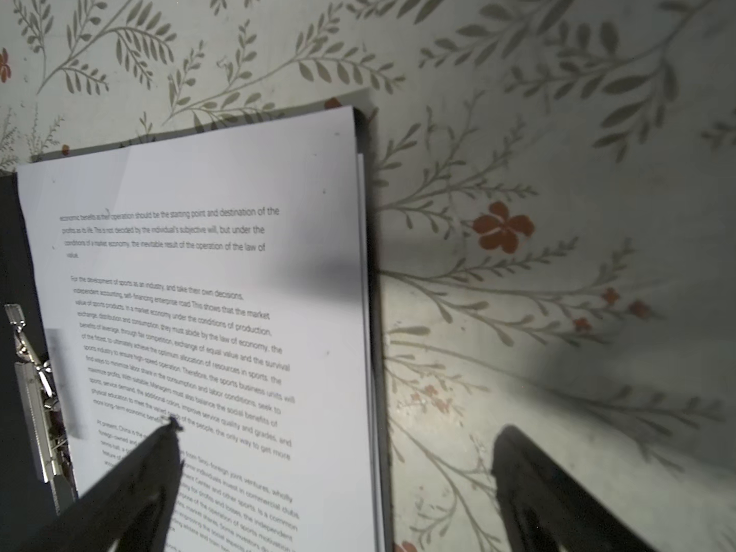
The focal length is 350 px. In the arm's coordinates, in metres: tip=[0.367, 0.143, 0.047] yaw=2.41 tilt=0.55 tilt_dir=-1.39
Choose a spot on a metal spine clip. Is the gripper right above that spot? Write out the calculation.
Metal spine clip: at (35, 383)
Where the gripper would land: (376, 386)
Offset right in the picture ≈ -0.205 m
Offset up in the picture ≈ -0.039 m
Picture right, in the arm's axes = (cos(yaw), sin(yaw)) = (cos(2.41), sin(2.41)) = (-0.744, 0.668)
Picture up, in the arm's axes = (-sin(yaw), cos(yaw)) = (-0.668, -0.744)
Move = offset right × picture right + offset up × picture up = -0.205 × (-0.744, 0.668) + (-0.039) × (-0.668, -0.744) = (0.179, -0.108) m
Goal = tip + move = (0.367, 0.143) + (0.179, -0.108) = (0.546, 0.035) m
Length of the move = √(0.179² + (-0.108)²) = 0.209 m
Lined up (within 0.02 m)? 0.209 ≥ 0.02, so no
